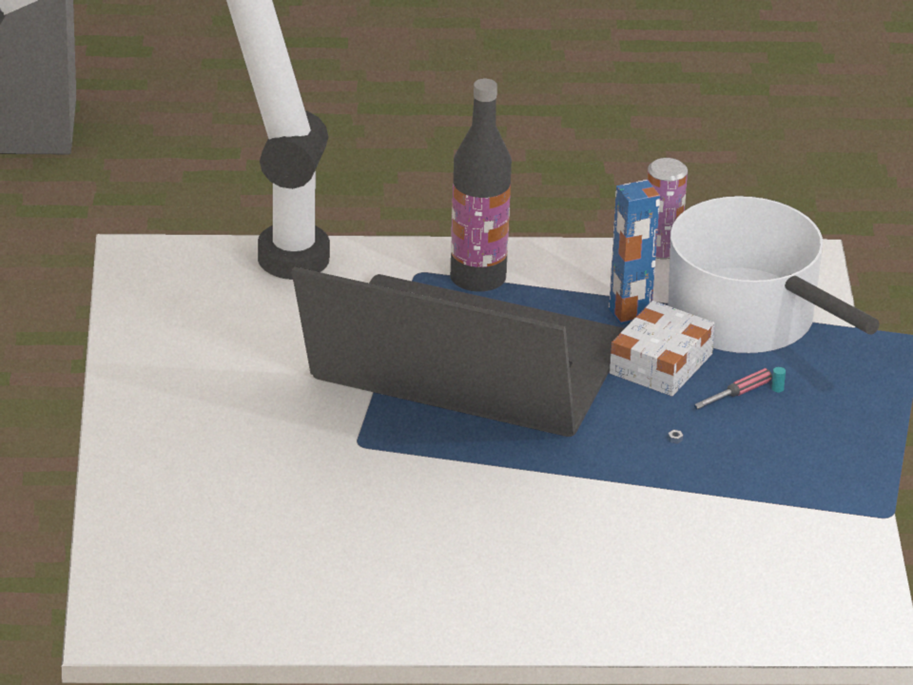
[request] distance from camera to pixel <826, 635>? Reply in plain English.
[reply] Close to 4.69 m.
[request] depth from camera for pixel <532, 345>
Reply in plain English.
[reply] The camera is 4.86 m from pixel <532, 345>.
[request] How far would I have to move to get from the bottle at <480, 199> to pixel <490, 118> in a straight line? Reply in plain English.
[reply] roughly 0.11 m
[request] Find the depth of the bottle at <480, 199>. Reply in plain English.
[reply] 5.16 m.
